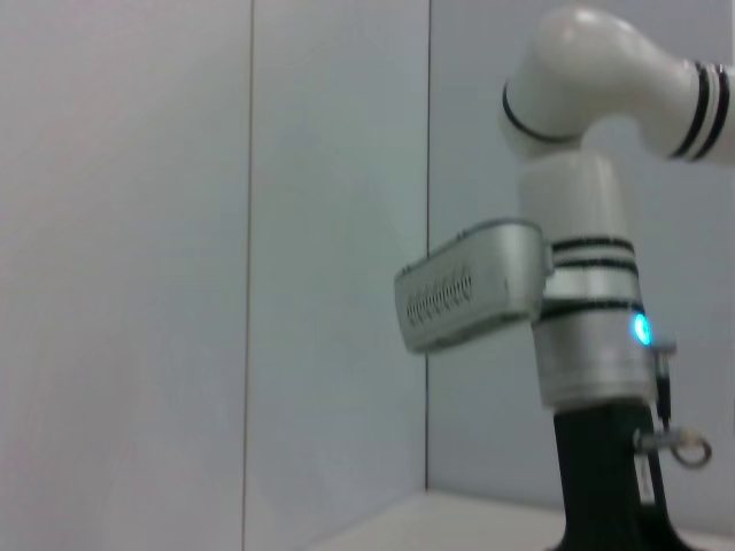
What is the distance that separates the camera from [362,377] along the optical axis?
0.84 m

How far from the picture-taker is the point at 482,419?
95.7 cm

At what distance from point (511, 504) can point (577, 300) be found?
1.938ft

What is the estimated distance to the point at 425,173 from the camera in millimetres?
1007

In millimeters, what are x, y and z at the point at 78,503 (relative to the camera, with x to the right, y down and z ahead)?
(-198, 158, 496)

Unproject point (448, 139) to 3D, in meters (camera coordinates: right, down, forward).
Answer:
(0.126, -0.200, 1.003)

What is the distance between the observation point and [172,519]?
1.883ft

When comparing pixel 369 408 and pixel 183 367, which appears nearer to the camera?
pixel 183 367

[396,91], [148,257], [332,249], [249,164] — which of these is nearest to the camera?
[148,257]

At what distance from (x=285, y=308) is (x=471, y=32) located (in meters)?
0.53

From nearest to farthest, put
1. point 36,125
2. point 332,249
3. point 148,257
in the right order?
1. point 36,125
2. point 148,257
3. point 332,249

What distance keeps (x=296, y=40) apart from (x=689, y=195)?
0.50m

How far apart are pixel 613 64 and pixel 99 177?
14.05 inches

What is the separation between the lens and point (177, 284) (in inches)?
22.87

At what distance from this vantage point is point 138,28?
550mm

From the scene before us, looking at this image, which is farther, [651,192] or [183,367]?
[651,192]

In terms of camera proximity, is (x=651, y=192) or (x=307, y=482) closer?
(x=307, y=482)

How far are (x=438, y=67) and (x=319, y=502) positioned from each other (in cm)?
62.5

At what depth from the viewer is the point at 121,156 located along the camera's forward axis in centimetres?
53.2

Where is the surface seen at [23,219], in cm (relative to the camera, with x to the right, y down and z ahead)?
(-22.0, -3.9, 46.2)

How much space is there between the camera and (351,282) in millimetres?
824

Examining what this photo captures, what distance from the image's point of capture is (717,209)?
32.84 inches

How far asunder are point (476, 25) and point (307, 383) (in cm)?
57.5
